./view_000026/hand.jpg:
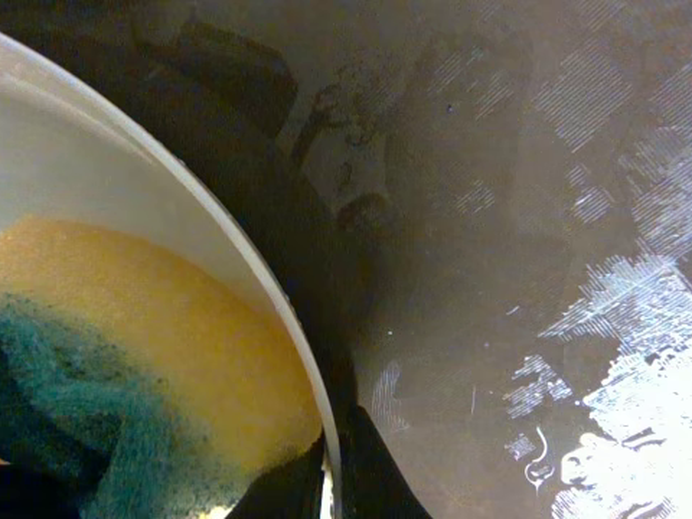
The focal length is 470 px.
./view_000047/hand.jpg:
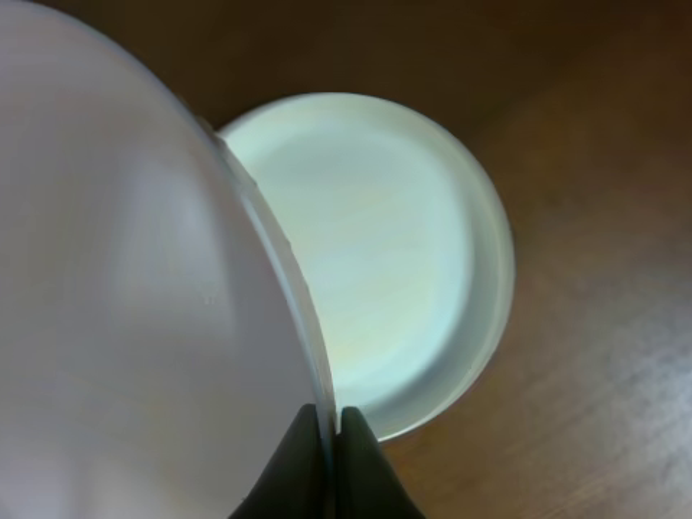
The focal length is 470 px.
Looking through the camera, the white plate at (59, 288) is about four inches away.
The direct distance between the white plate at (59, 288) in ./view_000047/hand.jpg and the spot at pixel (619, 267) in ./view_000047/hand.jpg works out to ten inches.
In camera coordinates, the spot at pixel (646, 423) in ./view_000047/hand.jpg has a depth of ten inches.
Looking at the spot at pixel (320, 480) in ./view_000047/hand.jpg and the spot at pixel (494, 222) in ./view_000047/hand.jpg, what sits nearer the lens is the spot at pixel (320, 480) in ./view_000047/hand.jpg.
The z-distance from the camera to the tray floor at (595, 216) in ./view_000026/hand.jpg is three inches.
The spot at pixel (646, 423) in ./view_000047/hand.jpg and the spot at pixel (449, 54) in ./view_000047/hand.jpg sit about nine inches from each other.
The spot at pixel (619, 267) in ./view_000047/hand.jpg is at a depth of ten inches.
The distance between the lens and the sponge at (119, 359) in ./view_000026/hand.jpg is three inches.
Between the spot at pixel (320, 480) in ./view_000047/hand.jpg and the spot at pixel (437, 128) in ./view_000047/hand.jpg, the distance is nine inches.
